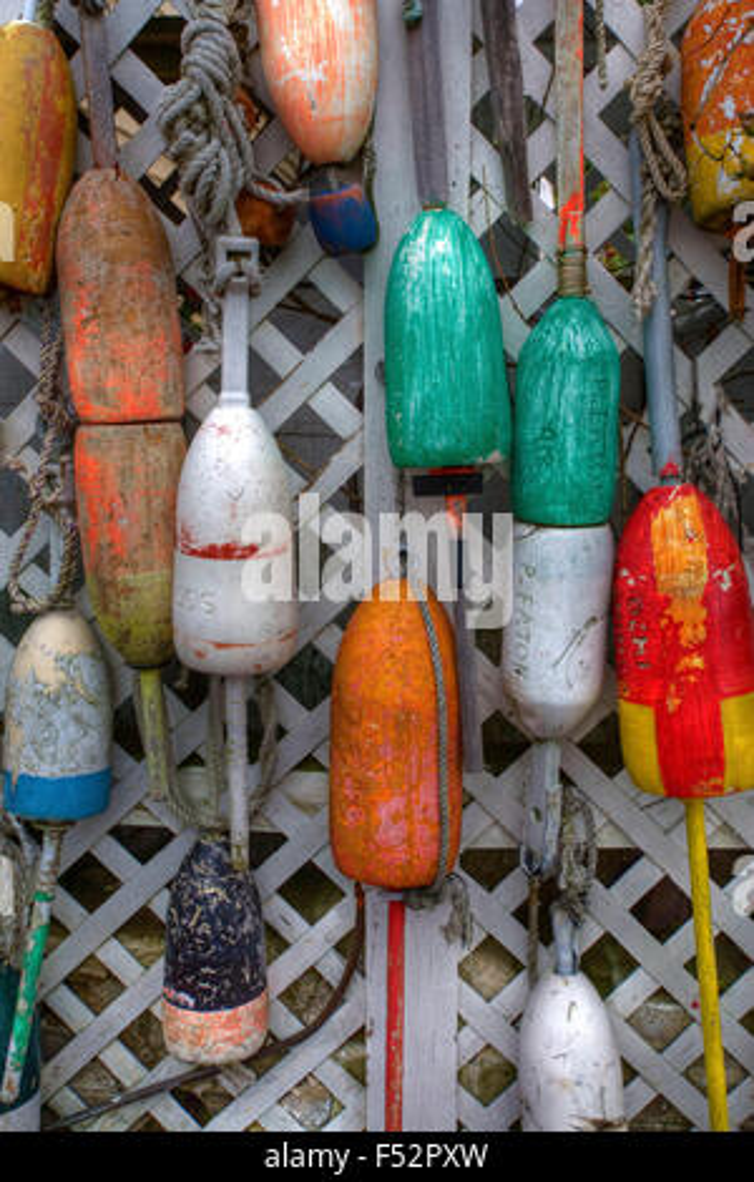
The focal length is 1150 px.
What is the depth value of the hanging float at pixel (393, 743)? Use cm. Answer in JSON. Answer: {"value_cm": 113.2}
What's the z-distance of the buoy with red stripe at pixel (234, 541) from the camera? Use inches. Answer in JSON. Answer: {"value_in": 43.3}
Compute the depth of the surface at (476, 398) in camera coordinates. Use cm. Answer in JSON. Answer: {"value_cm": 108.5}
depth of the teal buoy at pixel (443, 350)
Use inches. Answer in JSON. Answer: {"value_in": 42.7}
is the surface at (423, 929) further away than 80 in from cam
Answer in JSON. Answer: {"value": false}
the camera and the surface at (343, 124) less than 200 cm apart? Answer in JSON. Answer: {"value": true}
